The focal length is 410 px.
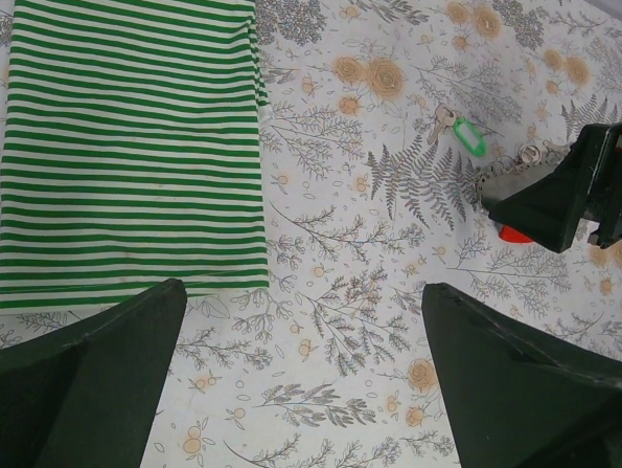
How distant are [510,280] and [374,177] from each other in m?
0.189

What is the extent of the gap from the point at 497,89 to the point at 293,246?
1.033ft

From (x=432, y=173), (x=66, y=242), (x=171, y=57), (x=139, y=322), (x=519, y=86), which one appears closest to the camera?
(x=139, y=322)

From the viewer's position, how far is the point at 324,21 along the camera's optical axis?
41.4 centimetres

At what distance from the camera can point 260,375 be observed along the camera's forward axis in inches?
13.31

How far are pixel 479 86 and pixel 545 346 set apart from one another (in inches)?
17.73

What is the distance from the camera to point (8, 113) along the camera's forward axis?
0.301 m

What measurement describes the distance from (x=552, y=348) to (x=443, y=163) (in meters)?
0.372

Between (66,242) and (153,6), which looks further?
(153,6)

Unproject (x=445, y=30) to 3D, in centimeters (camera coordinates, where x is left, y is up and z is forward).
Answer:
(-15.4, 23.2, 46.4)

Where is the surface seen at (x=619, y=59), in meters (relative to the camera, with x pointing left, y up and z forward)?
(-0.425, 0.241, 0.557)

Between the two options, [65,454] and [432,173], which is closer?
[65,454]

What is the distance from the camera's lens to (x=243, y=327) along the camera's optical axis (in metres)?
0.340

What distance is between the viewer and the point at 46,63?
31.5 cm

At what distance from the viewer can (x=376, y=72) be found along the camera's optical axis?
0.424m

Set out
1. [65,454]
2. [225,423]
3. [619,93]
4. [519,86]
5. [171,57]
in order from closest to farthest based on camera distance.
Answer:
[65,454] → [225,423] → [171,57] → [519,86] → [619,93]

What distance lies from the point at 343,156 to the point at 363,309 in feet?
0.482

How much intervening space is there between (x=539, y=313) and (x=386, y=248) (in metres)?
0.199

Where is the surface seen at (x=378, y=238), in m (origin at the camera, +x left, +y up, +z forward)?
(-0.066, -0.004, 0.393)

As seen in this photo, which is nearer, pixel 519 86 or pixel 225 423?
pixel 225 423

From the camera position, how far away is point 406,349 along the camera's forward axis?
1.260ft

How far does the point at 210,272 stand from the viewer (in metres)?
0.320

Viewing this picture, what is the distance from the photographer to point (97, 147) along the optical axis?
317 millimetres
